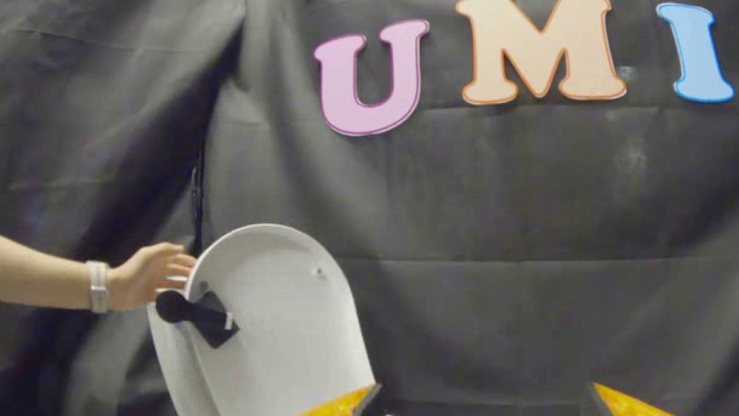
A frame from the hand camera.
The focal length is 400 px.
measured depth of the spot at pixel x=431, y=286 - 82.2 cm
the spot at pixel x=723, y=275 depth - 56.8 cm
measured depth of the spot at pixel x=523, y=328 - 74.2 cm
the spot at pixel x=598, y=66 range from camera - 66.6 cm
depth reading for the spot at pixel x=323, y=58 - 94.9 cm
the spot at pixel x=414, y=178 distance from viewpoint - 84.5 cm
